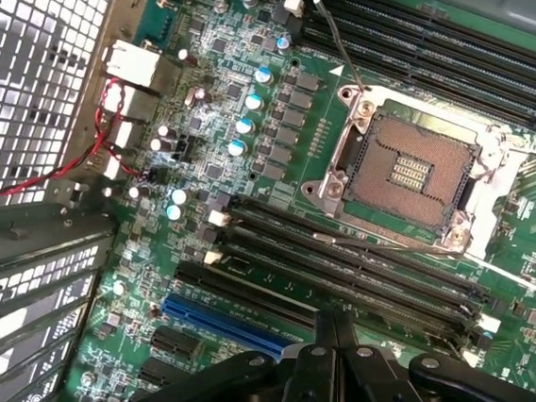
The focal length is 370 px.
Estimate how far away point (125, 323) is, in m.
0.217
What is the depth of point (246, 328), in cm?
20.6
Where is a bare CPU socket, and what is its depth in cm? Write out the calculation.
Pixel: (406, 171)
Edges: (359, 153), (461, 191)
Apparent size = √((461 − 359)² + (191 − 153)²) = 109 px
Actual size ≈ 5.8 cm
Distance = focal length × actual size ÷ apparent size = 370 × 5.8 ÷ 109 = 19.7 cm
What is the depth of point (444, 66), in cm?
19.6
